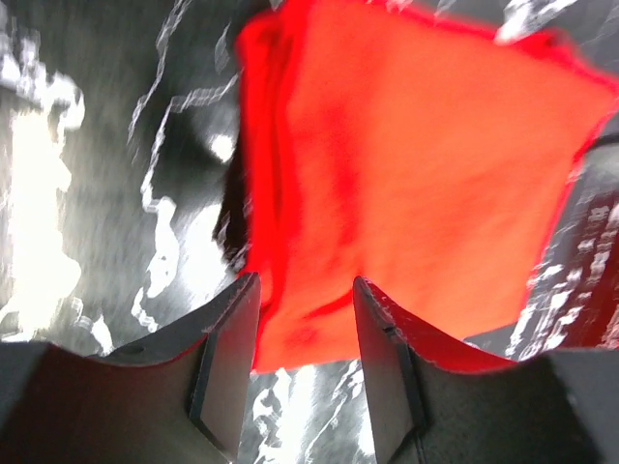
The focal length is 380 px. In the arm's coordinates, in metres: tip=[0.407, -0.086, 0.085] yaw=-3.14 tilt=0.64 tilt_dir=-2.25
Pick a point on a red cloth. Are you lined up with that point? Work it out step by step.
Red cloth: at (413, 147)
Spot straight below the gripper: (268, 243)
Offset right in the image ≈ 0.083 m
Offset up in the image ≈ 0.043 m
Image right, in the arm's axes = (cos(yaw), sin(yaw)) = (cos(-3.14), sin(-3.14)) = (-1.000, -0.002)
Image up, in the arm's axes = (-sin(yaw), cos(yaw)) = (0.002, -1.000)
Move = offset right * image right + offset up * image up = 0.083 * (-1.000, -0.002) + 0.043 * (0.002, -1.000) = (-0.083, -0.043) m
Goal = tip + move = (0.407, -0.086) + (-0.083, -0.043) = (0.324, -0.129) m
Distance to move = sqrt((-0.083)^2 + (-0.043)^2) = 0.093 m
Lined up (within 0.02 m)? 0.093 >= 0.02, so no
